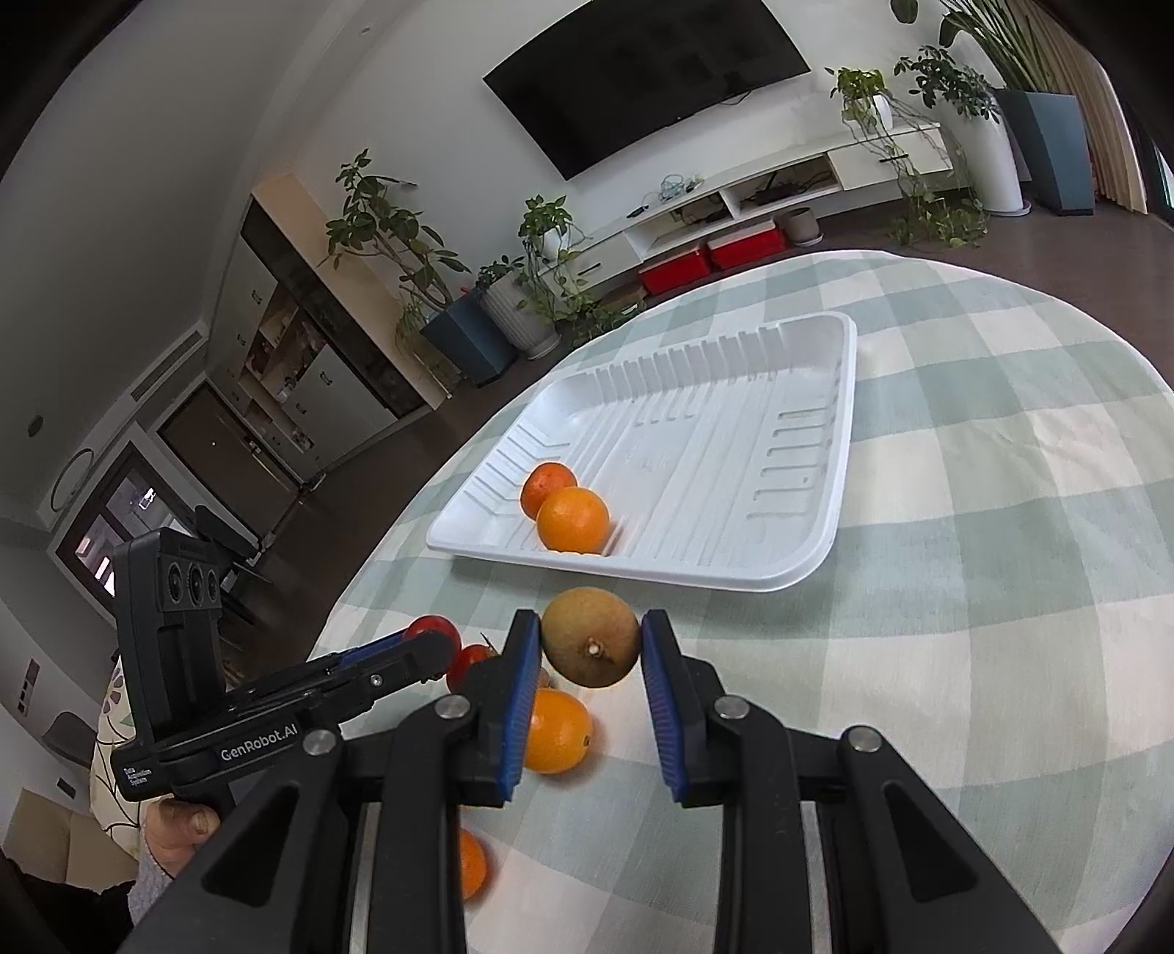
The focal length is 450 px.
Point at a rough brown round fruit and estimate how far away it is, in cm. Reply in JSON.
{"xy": [588, 627], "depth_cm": 10.6}
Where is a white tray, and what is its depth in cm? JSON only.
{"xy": [711, 448], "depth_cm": 25.3}
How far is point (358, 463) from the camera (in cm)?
358.7
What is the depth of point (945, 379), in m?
0.176
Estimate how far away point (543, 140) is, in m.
1.655
